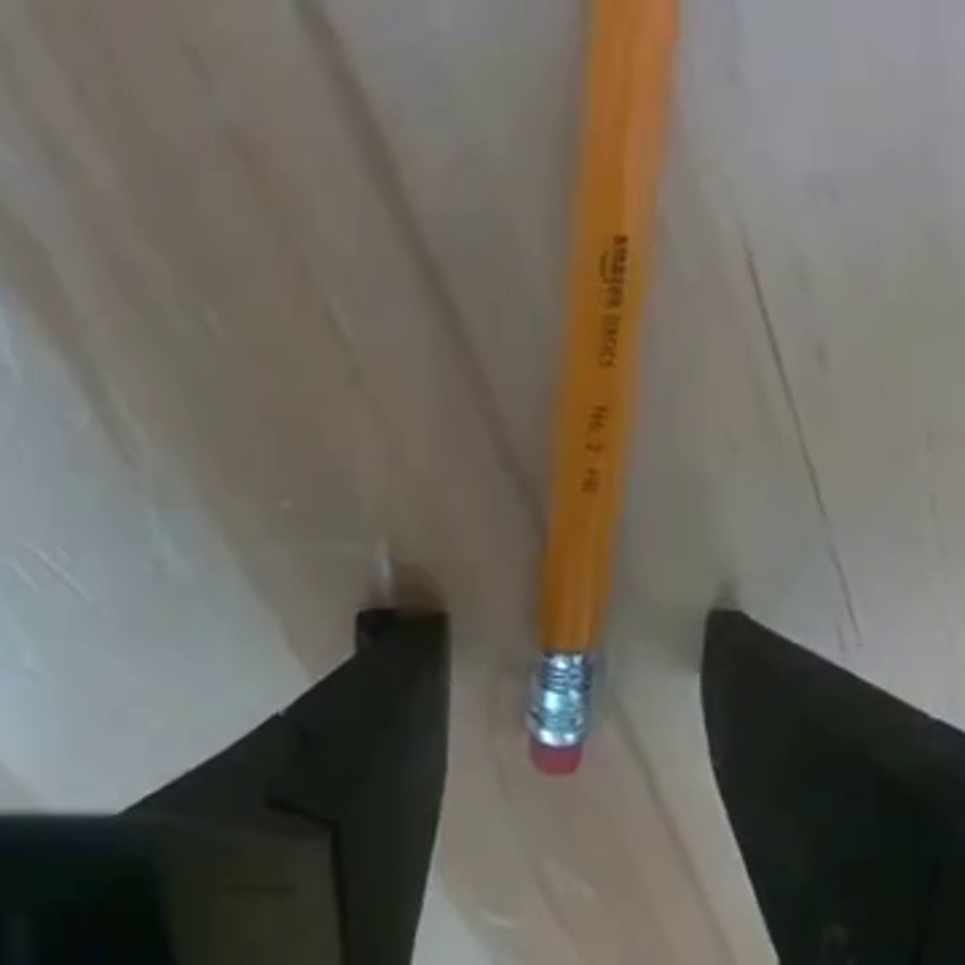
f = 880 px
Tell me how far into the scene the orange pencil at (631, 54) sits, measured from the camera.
Roughly 0.063 meters.

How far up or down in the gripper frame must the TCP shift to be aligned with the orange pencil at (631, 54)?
Up by 0.063 meters.

